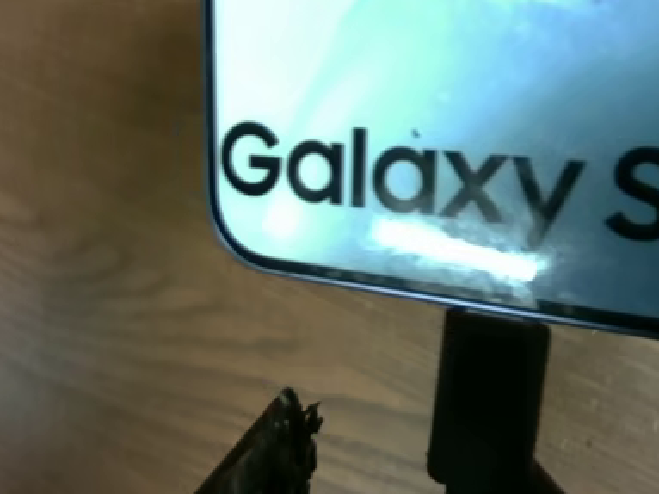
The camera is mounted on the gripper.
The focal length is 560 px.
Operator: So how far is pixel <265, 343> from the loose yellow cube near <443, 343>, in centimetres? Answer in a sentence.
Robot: I can't see the loose yellow cube here.
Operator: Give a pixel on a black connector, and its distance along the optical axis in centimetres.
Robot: <494, 407>, 7.3 cm
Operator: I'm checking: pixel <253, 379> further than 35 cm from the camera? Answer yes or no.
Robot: No.
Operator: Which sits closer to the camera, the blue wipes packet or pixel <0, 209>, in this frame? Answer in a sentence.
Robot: I can't spot any blue wipes packet.
